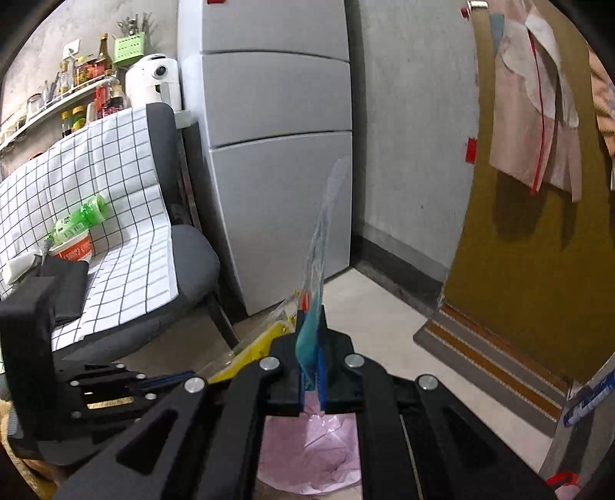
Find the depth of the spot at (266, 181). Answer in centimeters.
About 65.2 cm
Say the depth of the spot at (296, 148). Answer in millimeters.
About 655 mm
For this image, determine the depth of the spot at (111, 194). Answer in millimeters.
About 428 mm
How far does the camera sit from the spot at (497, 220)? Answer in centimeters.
About 49.5 cm
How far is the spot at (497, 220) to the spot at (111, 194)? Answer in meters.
About 1.023 m
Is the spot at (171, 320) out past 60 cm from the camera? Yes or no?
No
